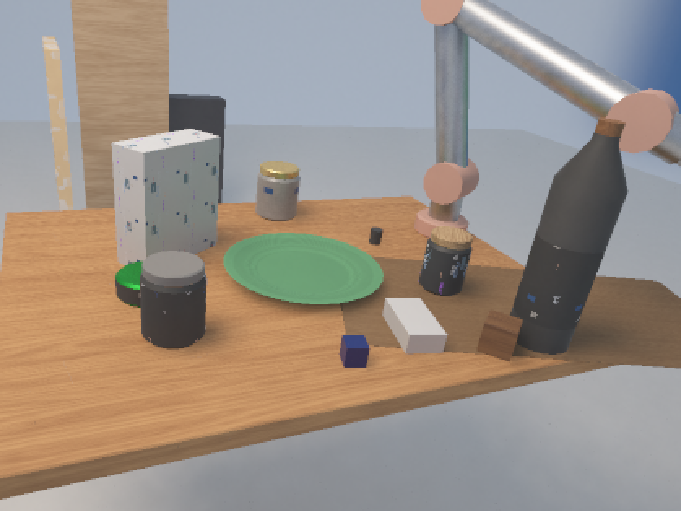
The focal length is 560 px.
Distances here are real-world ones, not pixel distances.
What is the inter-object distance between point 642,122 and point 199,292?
635 millimetres

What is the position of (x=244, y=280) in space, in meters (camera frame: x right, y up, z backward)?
(-0.146, -0.039, -0.842)

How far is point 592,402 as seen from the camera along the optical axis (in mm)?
2002

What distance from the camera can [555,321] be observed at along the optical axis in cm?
77.5

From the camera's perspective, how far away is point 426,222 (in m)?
1.136

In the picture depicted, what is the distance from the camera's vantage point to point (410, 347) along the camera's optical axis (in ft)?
2.439

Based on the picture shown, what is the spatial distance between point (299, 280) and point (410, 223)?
1.306ft

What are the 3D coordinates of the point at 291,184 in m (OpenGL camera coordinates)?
(-0.096, 0.137, -1.094)

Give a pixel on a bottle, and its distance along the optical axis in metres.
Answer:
(571,241), 0.732 metres

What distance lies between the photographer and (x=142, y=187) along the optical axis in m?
0.791

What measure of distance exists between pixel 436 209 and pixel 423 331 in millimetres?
443

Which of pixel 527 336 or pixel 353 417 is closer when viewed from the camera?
pixel 353 417

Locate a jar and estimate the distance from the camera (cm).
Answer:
(277, 191), 108.9 cm

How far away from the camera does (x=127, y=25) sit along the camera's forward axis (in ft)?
7.511

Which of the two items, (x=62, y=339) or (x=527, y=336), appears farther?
(x=527, y=336)

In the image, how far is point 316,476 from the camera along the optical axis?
1.502 meters

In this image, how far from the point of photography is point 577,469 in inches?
66.20

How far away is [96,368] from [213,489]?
914mm

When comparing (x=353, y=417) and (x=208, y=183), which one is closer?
(x=353, y=417)

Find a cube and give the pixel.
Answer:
(499, 336)
